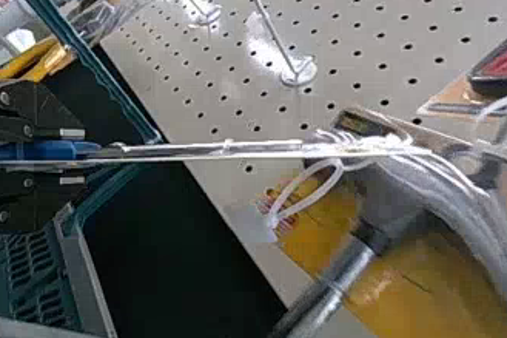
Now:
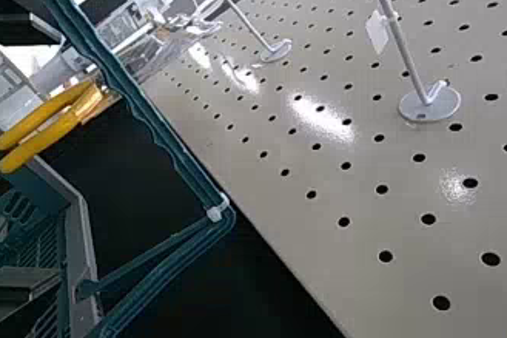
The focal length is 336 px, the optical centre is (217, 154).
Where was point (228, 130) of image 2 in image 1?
[165, 80]
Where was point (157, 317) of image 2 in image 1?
[107, 211]
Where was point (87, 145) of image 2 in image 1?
[43, 84]
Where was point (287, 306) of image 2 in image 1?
[191, 199]
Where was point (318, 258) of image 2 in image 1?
[211, 170]
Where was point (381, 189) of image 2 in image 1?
[256, 128]
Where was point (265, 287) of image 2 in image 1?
[179, 189]
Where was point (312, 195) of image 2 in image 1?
[214, 131]
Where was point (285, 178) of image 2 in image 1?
[200, 119]
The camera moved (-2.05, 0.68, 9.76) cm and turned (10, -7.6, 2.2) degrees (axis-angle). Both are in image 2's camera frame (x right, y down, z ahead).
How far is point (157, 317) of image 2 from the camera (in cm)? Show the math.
Match in image 1: (107, 211)
Lens distortion: small
Corrected for the turn = (107, 211) rotated by (-10, 7.6, -2.2) degrees = (154, 274)
Parallax in y = 274 - 317 = -43 px
Pixels from centre = 274 - 154 = 120 px
Depth = (focal length × move down - pixels from centre × move ahead) / parallax = (336 × 0.68 - 120 × 9.76) / (-43) = (228.48 - 1171.2) / (-43) = -942.72 / (-43) = 21.9 cm
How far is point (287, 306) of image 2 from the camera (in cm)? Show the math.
Match in image 1: (191, 199)
Lens distortion: small
Corrected for the turn = (191, 199) rotated by (-10, 7.6, -2.2) degrees = (239, 261)
Parallax in x = 239 - 287 = -48 px
Pixels from centre = 239 - 217 = 22 px
Depth = (focal length × move right - pixels from centre × move ahead) / parallax = (336 × (-2.05) - 22 × 9.76) / (-48) = (-688.8 - 214.72) / (-48) = -903.52 / (-48) = 18.8 cm
